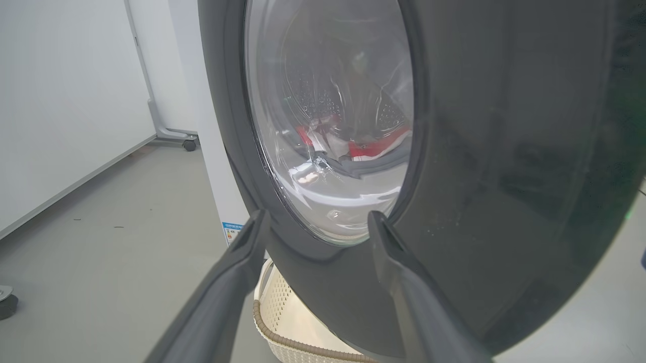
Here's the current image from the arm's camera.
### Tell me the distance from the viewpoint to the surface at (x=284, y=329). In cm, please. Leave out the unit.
49.2

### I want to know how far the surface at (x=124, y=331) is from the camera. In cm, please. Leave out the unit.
48.6

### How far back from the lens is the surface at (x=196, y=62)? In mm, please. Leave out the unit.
361

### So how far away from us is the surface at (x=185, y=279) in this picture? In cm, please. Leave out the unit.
59.7

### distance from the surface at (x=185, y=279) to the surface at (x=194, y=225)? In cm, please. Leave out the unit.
19.7

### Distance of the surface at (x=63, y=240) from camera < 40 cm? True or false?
False

